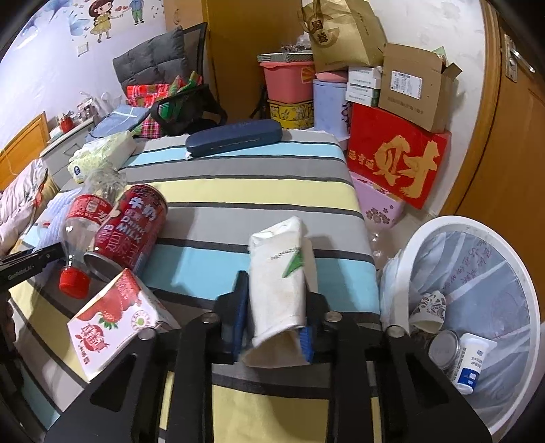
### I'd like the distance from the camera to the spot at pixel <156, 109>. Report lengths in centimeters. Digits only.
46.9

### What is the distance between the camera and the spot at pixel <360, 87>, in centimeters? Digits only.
57.7

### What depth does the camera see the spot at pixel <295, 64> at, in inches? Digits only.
26.3

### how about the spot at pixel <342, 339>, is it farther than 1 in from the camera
Yes

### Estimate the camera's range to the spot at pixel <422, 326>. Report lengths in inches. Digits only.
6.8

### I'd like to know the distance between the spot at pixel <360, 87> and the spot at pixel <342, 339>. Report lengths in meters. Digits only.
0.803

